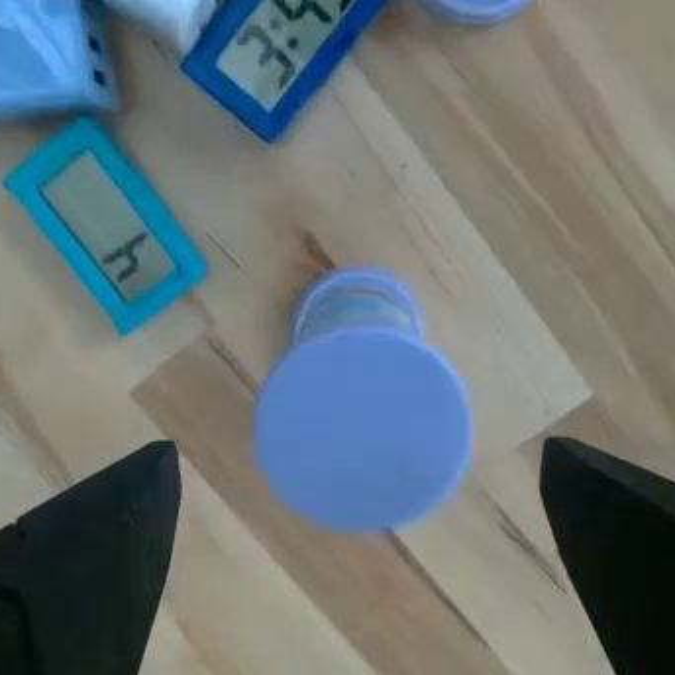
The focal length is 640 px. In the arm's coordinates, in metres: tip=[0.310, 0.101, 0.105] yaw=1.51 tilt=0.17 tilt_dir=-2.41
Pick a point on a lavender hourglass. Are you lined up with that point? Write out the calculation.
Lavender hourglass: pixel (362, 422)
Spot straight below the gripper: (375, 428)
Gap right in the image ≈ -0.003 m
Gap up in the image ≈ 0.001 m
Image right, in the arm's axes = (cos(yaw), sin(yaw)) = (cos(1.51), sin(1.51)) = (0.061, 0.998)
Image up, in the arm's axes = (-sin(yaw), cos(yaw)) = (-0.998, 0.061)
Move = gap right × image right + gap up × image up = -0.003 × (0.061, 0.998) + 0.001 × (-0.998, 0.061) = (-0.001, -0.003) m
New position = tip + move = (0.310, 0.101) + (-0.001, -0.003) = (0.309, 0.098) m
Distance to move = √((-0.001)² + (-0.003)²) = 0.003 m
Lined up (within 0.02 m)? 0.003 < 0.02, so yes
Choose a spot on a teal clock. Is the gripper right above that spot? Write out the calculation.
Teal clock: pixel (104, 220)
Spot straight below the gripper: (375, 428)
Gap right in the image ≈ -0.091 m
Gap up in the image ≈ 0.037 m
Image right, in the arm's axes = (cos(yaw), sin(yaw)) = (cos(1.51), sin(1.51)) = (0.061, 0.998)
Image up, in the arm's axes = (-sin(yaw), cos(yaw)) = (-0.998, 0.061)
Move = gap right × image right + gap up × image up = -0.091 × (0.061, 0.998) + 0.037 × (-0.998, 0.061) = (-0.042, -0.089) m
New position = tip + move = (0.310, 0.101) + (-0.042, -0.089) = (0.268, 0.012) m
Distance to move = √((-0.042)² + (-0.089)²) = 0.098 m
Lined up (within 0.02 m)? 0.098 ≥ 0.02, so no
